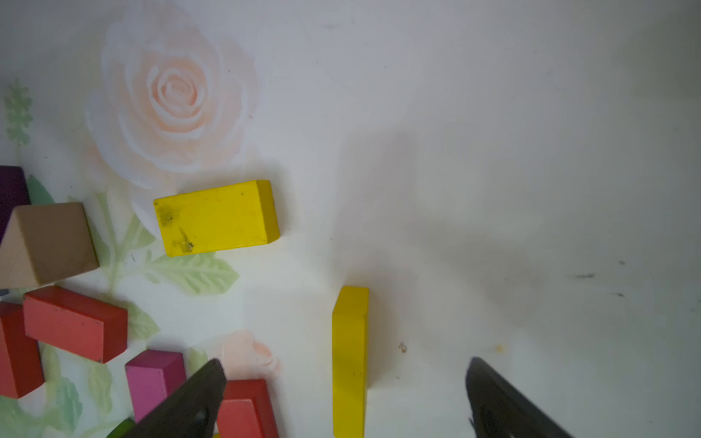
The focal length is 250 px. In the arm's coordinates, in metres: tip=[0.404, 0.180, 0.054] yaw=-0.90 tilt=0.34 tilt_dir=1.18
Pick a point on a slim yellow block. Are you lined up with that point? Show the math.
Slim yellow block: at (225, 218)
Where the gripper would land: (351, 343)
Gap right in the picture ≈ -0.068 m
Gap up in the picture ≈ 0.049 m
Picture right, in the arm's axes = (cos(yaw), sin(yaw)) = (cos(-0.90), sin(-0.90)) = (0.622, -0.783)
Picture up, in the arm's axes = (-sin(yaw), cos(yaw)) = (0.783, 0.622)
Move = gap right × picture right + gap up × picture up = -0.068 × (0.622, -0.783) + 0.049 × (0.783, 0.622) = (-0.004, 0.084) m
Target = tip + move = (0.404, 0.180) + (-0.004, 0.084) = (0.400, 0.264) m
Length of the move = √((-0.004)² + 0.084²) = 0.084 m
Lined up (within 0.02 m)? 0.084 ≥ 0.02, so no
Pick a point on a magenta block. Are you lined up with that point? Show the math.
Magenta block: at (157, 368)
Where the gripper would land: (351, 343)
Gap right in the picture ≈ -0.123 m
Gap up in the picture ≈ -0.040 m
Picture right, in the arm's axes = (cos(yaw), sin(yaw)) = (cos(-0.90), sin(-0.90)) = (0.622, -0.783)
Picture up, in the arm's axes = (-sin(yaw), cos(yaw)) = (0.783, 0.622)
Move = gap right × picture right + gap up × picture up = -0.123 × (0.622, -0.783) + (-0.040) × (0.783, 0.622) = (-0.108, 0.071) m
Target = tip + move = (0.404, 0.180) + (-0.108, 0.071) = (0.296, 0.251) m
Length of the move = √((-0.108)² + 0.071²) = 0.129 m
Lined up (within 0.02 m)? 0.129 ≥ 0.02, so no
